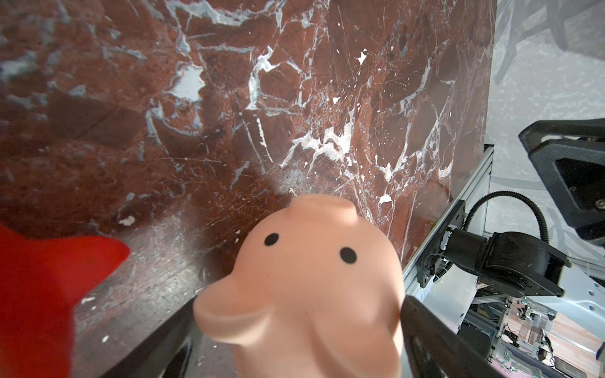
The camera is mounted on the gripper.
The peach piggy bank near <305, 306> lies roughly 1.5cm from the fingertips.
